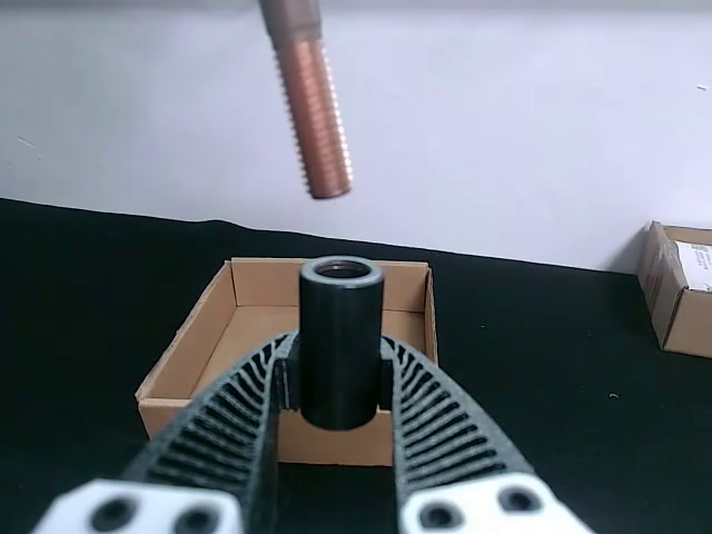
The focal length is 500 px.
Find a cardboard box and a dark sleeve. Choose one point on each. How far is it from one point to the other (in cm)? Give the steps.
Cardboard box: at (264, 285), depth ≈ 38.6 cm
Dark sleeve: at (339, 339), depth ≈ 11.2 cm
Offset across the image ≈ 6.4 cm
Depth offset = 38.6 - 11.2 = 27.4 cm
Straight-line distance = √(offset across the image² + depth offset²) = √(6.4² + 27.4²) = 28.1 cm
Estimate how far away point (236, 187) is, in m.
0.481
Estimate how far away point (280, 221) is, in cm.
48.5
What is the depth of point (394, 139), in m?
0.421
